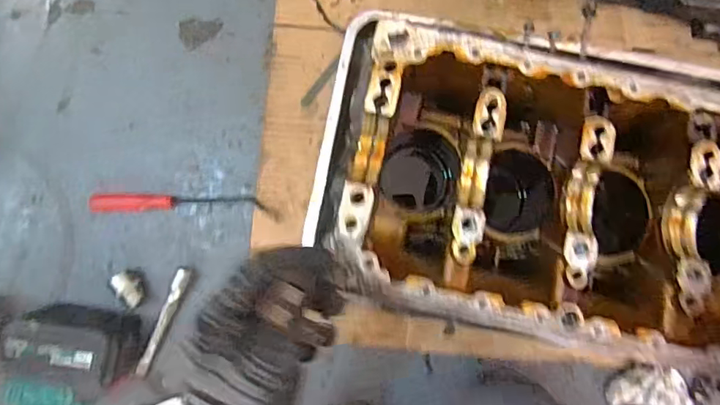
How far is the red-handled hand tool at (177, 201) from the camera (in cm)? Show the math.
Edge pixels: (88, 201), (268, 206)
True size across the view ≈ 21.7 cm
Size in the image = sqrt((268 - 88)^2 + (206 - 201)^2) = 180 px
Focal length ≈ 520 px
Distance = focal length * true size / size in the image = 520 * 21.7 / 180 = 62.7 cm
